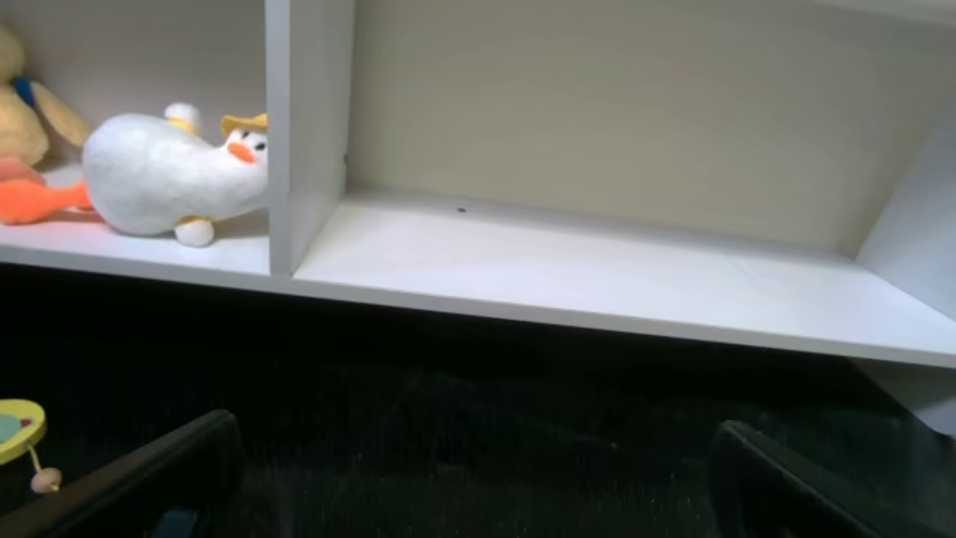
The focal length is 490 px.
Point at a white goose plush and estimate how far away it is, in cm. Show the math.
Pixel: (165, 171)
Endpoints: (127, 232), (142, 115)
Apparent size = √((142 - 127)² + (232 - 115)²) = 118 px
True size ≈ 7.9 cm
Distance = focal length · true size / apparent size = 490 · 7.9 / 118 = 32.8 cm
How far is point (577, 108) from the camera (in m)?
0.500
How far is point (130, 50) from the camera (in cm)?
43.7
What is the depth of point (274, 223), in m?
0.303
